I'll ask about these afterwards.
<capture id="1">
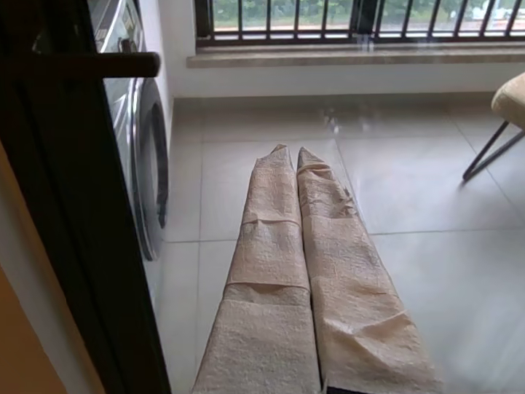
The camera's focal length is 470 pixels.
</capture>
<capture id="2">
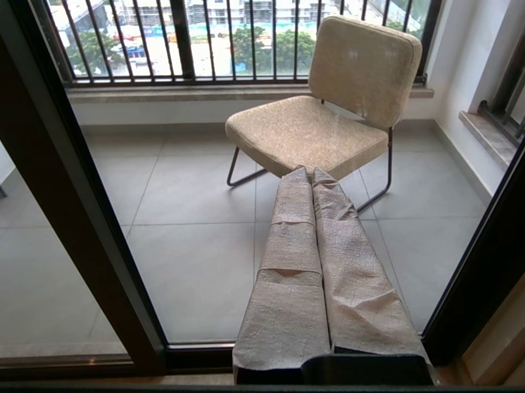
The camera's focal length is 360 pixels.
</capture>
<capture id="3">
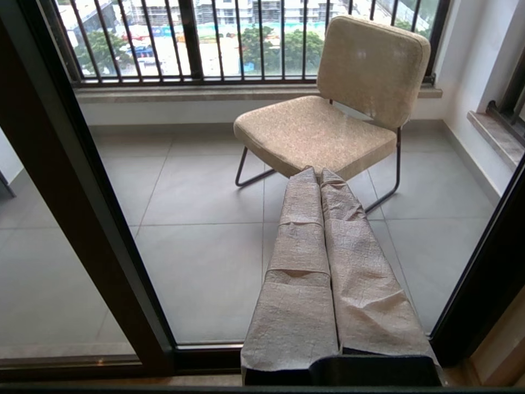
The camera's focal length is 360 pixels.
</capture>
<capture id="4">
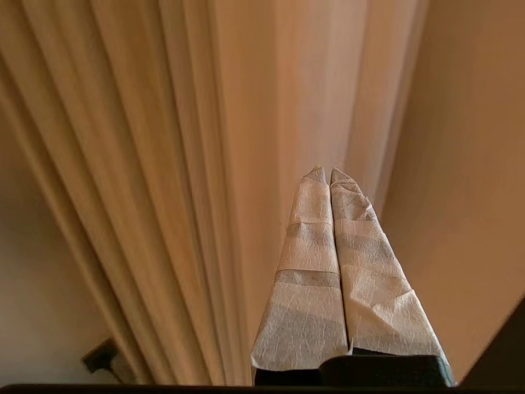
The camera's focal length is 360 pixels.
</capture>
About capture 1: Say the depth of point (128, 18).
around 1.1 meters
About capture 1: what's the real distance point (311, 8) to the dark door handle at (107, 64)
around 1.9 meters
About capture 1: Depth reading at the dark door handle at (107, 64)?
around 0.4 meters
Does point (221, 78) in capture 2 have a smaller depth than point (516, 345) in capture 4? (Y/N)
N
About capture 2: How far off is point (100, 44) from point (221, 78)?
around 0.7 meters
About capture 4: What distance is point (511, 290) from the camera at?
around 0.5 meters
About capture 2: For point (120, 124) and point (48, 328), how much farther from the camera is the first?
around 1.0 meters
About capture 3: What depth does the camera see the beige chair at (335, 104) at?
around 1.8 meters
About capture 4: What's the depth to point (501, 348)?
around 0.5 meters
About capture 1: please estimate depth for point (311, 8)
around 2.1 meters
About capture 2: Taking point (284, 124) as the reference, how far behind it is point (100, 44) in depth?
around 0.5 meters
